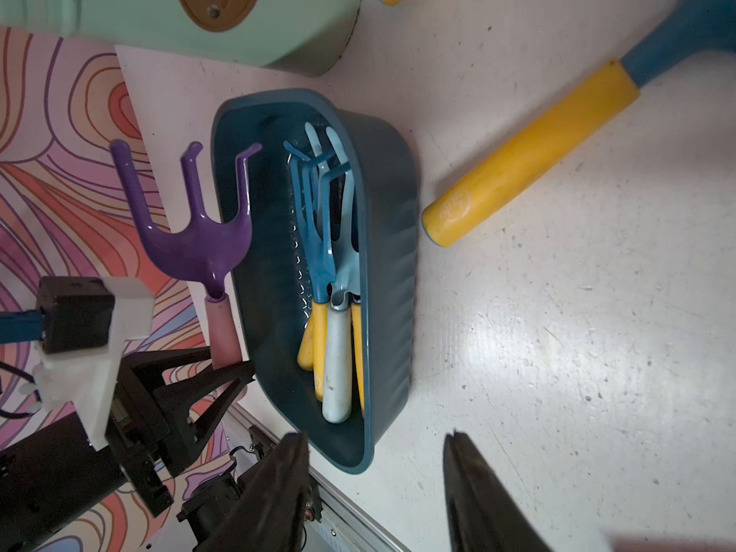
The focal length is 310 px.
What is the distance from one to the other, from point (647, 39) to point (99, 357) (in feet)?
0.958

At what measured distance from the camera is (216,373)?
0.845 ft

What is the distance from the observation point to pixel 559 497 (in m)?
0.190

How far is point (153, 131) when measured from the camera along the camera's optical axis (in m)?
0.506

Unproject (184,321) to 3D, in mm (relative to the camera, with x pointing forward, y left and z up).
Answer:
(676, 387, -90)

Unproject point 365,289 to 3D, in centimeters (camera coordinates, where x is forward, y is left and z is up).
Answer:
(16.4, 0.1, -0.7)

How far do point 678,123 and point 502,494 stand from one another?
139 mm

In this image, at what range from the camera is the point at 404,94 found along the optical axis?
18.6 cm

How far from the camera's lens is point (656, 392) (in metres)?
0.139

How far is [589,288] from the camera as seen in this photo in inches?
5.77

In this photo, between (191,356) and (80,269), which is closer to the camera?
(191,356)

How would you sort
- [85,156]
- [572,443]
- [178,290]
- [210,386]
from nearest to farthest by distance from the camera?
[572,443] → [210,386] → [85,156] → [178,290]

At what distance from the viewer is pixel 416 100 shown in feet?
0.592

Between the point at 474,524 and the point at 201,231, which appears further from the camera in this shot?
the point at 201,231

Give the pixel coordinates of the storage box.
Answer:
(385,247)

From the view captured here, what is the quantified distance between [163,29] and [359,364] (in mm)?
223

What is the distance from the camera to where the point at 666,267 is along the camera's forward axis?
0.408 ft

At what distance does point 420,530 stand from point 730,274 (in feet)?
1.043
